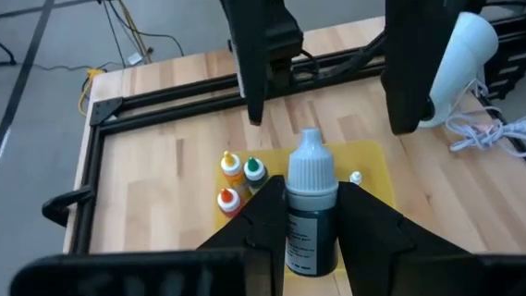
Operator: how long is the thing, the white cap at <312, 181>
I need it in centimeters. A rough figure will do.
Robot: 2 cm
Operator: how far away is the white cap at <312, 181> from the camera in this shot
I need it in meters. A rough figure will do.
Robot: 0.09 m
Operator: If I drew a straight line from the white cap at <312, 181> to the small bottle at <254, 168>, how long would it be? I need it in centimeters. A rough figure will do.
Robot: 32 cm
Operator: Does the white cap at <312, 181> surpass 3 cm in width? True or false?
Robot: False
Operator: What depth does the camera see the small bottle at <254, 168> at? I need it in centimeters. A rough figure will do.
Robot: 41 cm
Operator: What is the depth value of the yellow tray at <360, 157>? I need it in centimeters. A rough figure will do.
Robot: 51 cm
